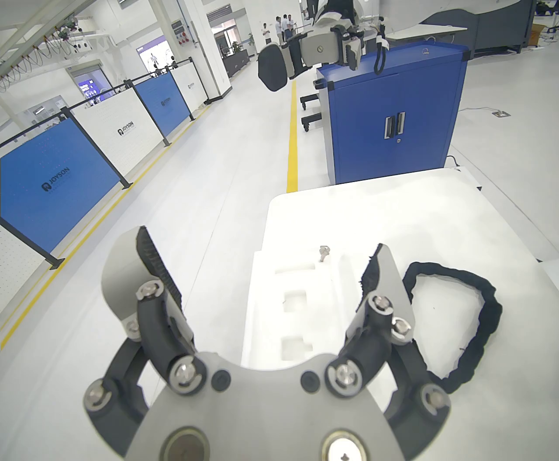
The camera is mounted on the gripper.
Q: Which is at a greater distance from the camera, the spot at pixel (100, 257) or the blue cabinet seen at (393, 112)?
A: The spot at pixel (100, 257).
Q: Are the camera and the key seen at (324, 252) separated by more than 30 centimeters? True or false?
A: True.
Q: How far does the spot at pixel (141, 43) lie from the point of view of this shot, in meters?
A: 4.867 meters.
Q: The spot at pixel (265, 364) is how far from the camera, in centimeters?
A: 35.9 centimeters.
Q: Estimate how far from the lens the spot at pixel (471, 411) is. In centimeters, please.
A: 26.1 centimeters.
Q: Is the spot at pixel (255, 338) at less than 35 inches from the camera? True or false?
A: True.
